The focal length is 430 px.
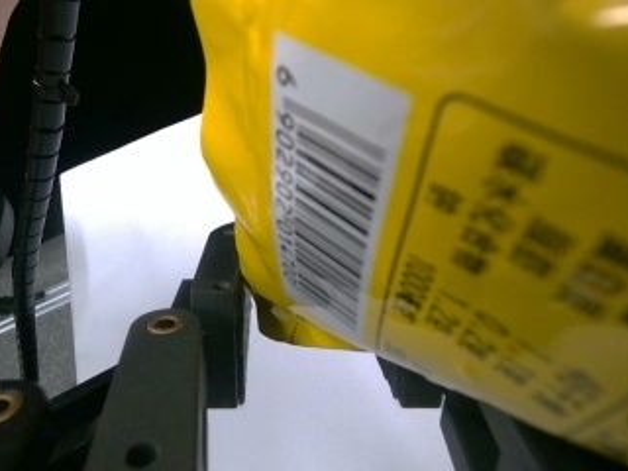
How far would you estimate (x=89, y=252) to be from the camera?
0.300m

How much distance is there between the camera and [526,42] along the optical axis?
0.042m

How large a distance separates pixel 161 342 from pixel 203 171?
0.293 meters

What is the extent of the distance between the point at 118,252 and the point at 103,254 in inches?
0.52

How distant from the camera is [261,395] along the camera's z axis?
209 millimetres

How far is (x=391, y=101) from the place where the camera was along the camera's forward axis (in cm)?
4.4

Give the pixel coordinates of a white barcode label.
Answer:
[328, 207]

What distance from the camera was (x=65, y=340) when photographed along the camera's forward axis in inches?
41.26

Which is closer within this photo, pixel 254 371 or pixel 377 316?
pixel 377 316

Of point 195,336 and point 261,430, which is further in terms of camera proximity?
point 261,430

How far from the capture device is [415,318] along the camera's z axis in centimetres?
6.4

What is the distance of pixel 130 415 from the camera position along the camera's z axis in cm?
5.4

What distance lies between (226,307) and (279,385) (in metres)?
0.144

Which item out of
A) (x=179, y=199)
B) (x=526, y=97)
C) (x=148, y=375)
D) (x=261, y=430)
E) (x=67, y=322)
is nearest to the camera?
(x=526, y=97)

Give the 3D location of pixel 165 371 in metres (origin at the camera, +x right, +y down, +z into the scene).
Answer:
(-0.022, 0.020, 0.062)

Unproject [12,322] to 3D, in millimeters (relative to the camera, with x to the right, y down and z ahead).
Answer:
(-829, 241, 1092)

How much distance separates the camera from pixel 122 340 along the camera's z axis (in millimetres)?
242

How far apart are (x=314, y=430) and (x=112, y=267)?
180 mm
